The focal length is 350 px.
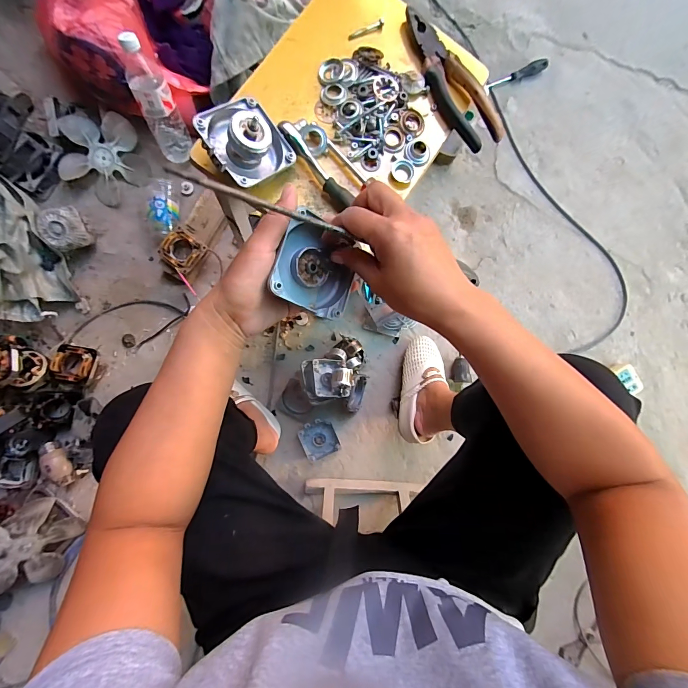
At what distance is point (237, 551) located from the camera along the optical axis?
1.331 feet

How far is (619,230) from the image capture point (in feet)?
2.942

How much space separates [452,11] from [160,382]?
1187 millimetres

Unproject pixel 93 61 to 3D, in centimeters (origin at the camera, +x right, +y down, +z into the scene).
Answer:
(-47.3, -53.2, 66.8)

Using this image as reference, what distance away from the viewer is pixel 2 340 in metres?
0.753

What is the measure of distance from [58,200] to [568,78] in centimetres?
128.4

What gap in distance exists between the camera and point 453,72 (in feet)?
1.419

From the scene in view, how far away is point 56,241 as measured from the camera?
73.7cm

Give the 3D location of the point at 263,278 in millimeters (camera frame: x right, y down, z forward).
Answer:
(-68, -54, 292)

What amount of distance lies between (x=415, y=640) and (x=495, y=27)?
1.284m

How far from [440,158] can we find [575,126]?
372 millimetres

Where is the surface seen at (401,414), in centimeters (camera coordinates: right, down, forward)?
(12.9, 16.0, 77.0)

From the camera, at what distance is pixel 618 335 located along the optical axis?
2.938ft

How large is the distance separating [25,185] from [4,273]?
0.239 m

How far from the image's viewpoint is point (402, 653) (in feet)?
0.742

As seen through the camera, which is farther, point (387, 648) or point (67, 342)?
point (67, 342)

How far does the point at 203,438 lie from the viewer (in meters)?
0.312

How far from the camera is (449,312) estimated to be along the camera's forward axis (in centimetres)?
27.7

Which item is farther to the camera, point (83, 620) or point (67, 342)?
point (67, 342)

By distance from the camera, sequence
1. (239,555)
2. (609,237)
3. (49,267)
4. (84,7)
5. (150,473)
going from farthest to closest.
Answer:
(609,237)
(49,267)
(84,7)
(239,555)
(150,473)

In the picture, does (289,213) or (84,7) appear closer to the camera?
(289,213)

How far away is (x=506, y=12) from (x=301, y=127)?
0.954 m

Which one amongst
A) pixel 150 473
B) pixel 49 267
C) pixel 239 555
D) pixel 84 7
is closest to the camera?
pixel 150 473
